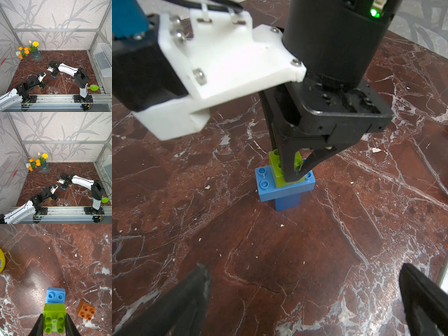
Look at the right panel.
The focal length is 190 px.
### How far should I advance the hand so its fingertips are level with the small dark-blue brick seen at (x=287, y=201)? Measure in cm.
About 13.6 centimeters.

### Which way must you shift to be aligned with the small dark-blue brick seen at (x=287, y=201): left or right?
Left, judging by the image.

